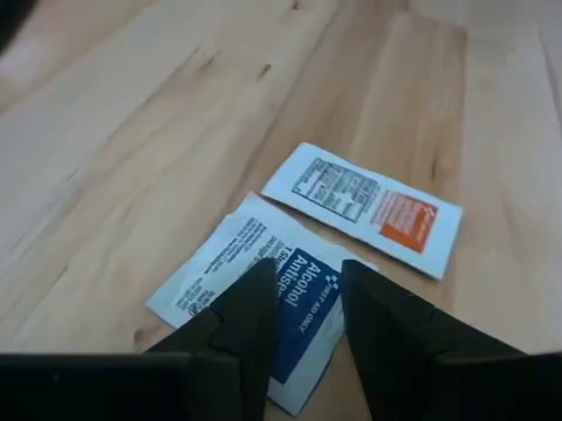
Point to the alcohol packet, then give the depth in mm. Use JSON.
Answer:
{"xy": [300, 306], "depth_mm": 106}

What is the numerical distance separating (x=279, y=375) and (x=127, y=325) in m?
0.04

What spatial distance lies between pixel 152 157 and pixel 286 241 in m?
0.06

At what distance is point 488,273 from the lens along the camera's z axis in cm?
11.9

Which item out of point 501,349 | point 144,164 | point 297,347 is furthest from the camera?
point 144,164

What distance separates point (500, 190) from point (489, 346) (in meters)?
0.10

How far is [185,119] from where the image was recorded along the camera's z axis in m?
0.15

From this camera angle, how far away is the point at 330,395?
94 millimetres

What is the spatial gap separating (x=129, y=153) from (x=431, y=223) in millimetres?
107

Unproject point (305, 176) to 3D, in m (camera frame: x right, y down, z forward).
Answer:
(0.008, -0.012, 0.134)

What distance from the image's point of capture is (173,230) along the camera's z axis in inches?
4.60

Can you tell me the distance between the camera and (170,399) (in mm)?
36

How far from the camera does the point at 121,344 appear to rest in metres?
0.10

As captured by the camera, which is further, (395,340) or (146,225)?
(146,225)

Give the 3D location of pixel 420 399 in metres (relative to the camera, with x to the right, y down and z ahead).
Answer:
(0.023, 0.031, 0.062)

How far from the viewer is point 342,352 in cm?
10.0

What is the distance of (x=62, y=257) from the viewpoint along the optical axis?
10.8 cm

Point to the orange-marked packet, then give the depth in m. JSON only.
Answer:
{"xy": [362, 209], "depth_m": 0.127}

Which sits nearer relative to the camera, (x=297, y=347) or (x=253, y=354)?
(x=253, y=354)
